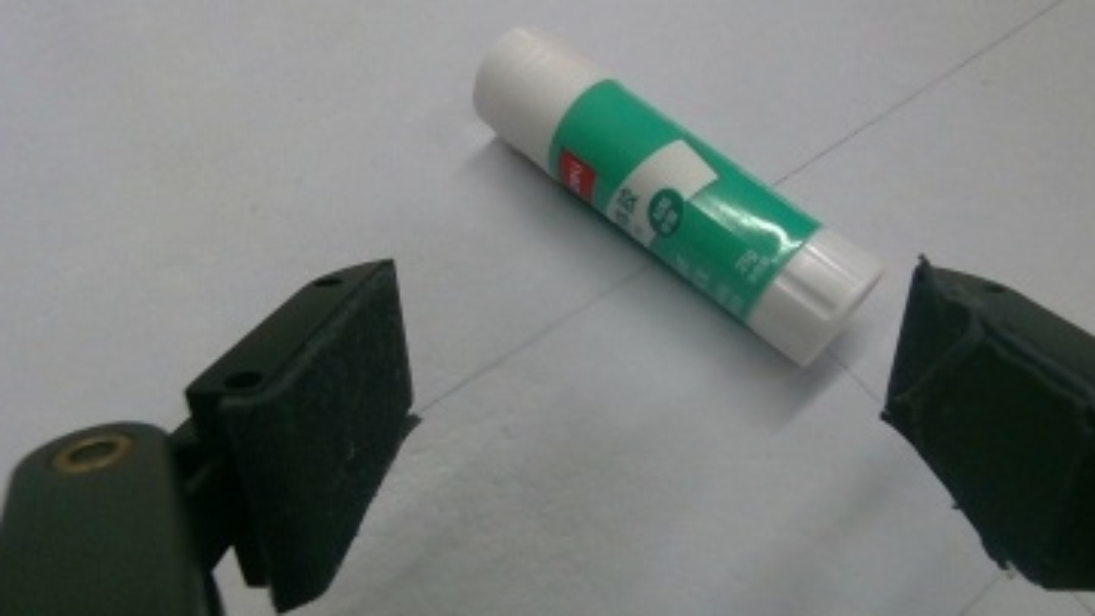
Is the glue stick at x=785, y=272 more than 0.01m wide, edge to edge?
A) Yes
B) No
Answer:
A) Yes
So how far away from us is the glue stick at x=785, y=272 in this picture?
A) 0.234m
B) 0.843m
C) 0.123m
D) 0.444m
Answer:
C) 0.123m
